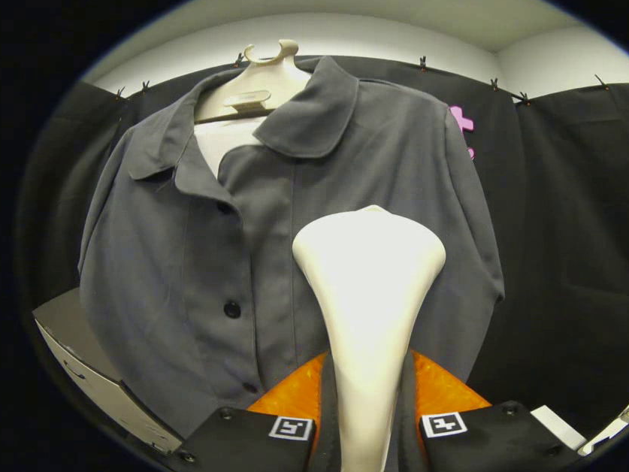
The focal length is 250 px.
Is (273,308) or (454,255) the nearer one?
(454,255)

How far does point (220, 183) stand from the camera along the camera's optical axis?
0.196 meters

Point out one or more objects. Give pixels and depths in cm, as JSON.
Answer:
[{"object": "grey shirt", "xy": [212, 257], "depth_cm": 19.6}, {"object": "garment steamer", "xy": [368, 302], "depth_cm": 12.8}]

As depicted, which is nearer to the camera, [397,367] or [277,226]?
[397,367]

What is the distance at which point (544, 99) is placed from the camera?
1.900 feet

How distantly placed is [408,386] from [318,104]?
0.765ft

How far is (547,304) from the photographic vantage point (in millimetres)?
596

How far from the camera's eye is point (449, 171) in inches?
7.15

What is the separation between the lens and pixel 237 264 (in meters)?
0.195

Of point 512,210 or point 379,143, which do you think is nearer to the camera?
point 379,143

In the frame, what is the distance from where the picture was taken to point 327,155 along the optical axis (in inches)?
7.73

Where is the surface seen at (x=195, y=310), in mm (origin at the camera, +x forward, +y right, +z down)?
(198, -113, 74)

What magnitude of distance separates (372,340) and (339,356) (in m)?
0.021

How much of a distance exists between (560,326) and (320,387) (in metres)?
1.051

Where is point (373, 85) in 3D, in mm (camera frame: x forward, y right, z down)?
(205, 49, -181)

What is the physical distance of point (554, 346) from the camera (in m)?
0.506

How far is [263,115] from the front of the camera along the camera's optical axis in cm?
21.4

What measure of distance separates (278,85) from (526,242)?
1.066 m
